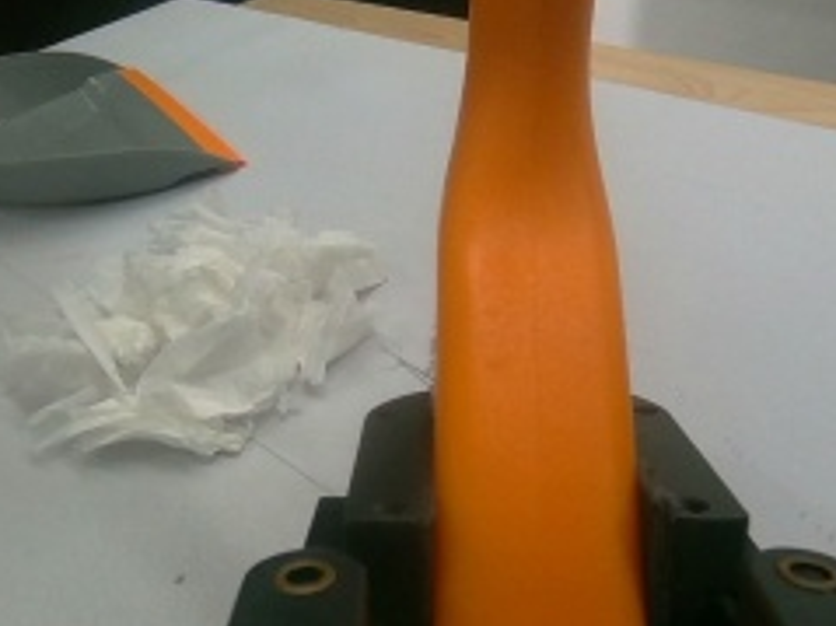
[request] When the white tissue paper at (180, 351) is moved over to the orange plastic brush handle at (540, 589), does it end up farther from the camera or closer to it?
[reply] closer
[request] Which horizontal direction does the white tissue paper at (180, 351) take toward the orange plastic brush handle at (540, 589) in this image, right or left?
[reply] right
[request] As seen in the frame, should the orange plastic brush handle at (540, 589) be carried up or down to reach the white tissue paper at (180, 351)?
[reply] up
